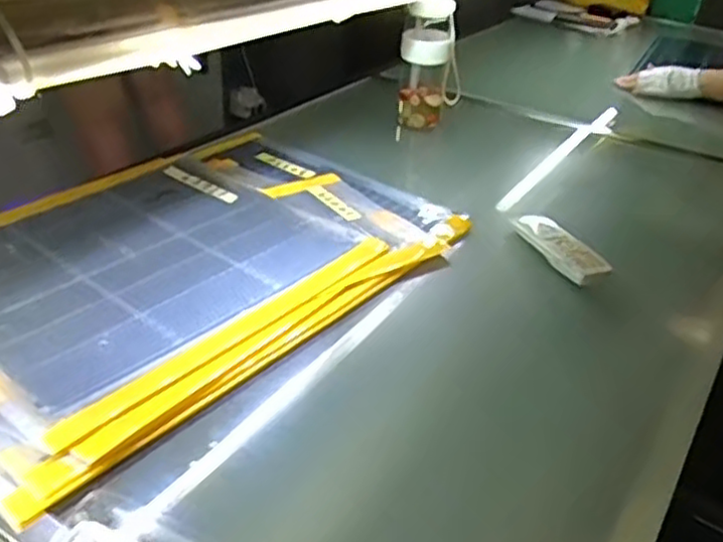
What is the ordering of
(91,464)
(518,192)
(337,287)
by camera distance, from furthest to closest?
(518,192), (337,287), (91,464)

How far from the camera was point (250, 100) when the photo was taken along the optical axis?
2.213 metres

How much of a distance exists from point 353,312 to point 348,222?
0.602 ft

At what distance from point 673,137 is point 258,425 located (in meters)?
1.204

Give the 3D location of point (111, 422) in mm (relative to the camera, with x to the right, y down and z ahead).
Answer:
(-204, 124, 582)

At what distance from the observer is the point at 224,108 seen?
7.255ft

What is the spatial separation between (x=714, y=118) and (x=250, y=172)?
933mm

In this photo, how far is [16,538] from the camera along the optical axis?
0.492 meters

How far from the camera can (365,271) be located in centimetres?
77.2

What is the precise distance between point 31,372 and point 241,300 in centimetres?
20.6

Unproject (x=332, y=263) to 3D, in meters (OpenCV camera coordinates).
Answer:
(-0.031, -0.008, 0.767)

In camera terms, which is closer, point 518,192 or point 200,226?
point 200,226

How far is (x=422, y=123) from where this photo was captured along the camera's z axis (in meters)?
1.163

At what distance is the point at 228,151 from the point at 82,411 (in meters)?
0.525

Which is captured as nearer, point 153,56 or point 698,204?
point 153,56

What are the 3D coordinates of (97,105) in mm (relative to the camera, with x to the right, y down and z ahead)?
(-617, -386, 1662)

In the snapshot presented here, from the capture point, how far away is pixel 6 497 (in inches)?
20.54

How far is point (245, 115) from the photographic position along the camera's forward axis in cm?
225.8

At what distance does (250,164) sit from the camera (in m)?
1.008

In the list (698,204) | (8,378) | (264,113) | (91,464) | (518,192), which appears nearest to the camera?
(91,464)

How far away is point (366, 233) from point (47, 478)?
447mm

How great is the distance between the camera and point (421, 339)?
0.928 m

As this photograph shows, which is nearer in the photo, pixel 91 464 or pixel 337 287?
pixel 91 464
